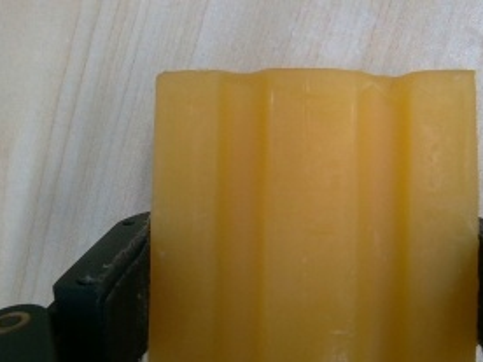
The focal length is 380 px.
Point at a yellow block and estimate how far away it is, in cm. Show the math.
Location: (314, 212)
Opposite edges: (153, 244), (476, 244)
Apparent span = 476 − 153 = 323 px
Actual span ≈ 6.2 cm
Depth = focal length × actual span / apparent span = 380 × 6.2 / 323 = 7.3 cm
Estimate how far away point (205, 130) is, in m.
0.073
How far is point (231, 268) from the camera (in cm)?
7.2
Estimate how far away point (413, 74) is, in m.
0.073
